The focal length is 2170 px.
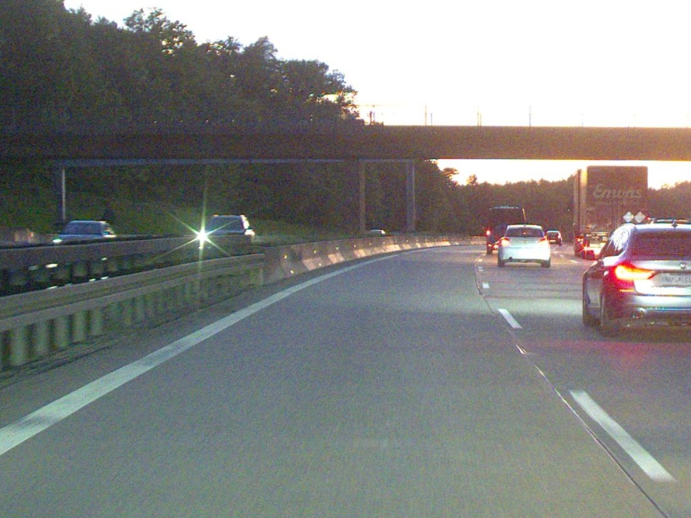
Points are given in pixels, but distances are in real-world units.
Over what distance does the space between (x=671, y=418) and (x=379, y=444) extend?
3.09m

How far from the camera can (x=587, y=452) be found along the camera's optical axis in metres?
13.6

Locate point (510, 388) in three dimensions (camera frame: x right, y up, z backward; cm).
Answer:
(142, -110, -1857)

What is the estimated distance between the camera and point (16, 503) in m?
11.1

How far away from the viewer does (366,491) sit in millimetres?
11763

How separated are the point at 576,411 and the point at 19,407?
4.21m

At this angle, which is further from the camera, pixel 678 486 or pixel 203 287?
pixel 203 287

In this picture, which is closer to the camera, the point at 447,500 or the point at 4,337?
the point at 447,500

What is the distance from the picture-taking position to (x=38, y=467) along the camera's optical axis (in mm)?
12639

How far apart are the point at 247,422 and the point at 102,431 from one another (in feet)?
3.73

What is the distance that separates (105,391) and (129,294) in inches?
312

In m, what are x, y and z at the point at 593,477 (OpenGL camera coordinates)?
(1.42, -1.24, -12.36)

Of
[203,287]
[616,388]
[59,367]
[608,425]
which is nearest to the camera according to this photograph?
[608,425]

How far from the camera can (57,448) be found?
44.4ft

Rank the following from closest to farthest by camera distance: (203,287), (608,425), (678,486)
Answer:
(678,486) → (608,425) → (203,287)

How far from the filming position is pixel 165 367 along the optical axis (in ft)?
67.8

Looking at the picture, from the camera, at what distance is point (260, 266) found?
151 ft

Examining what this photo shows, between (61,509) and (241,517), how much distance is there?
0.91 metres

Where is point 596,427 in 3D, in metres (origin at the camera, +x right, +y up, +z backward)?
(1.77, -1.18, -15.22)

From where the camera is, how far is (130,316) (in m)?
28.7

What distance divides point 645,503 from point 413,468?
1.84 metres

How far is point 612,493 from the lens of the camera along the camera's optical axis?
38.5ft

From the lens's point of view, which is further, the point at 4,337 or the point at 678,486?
the point at 4,337
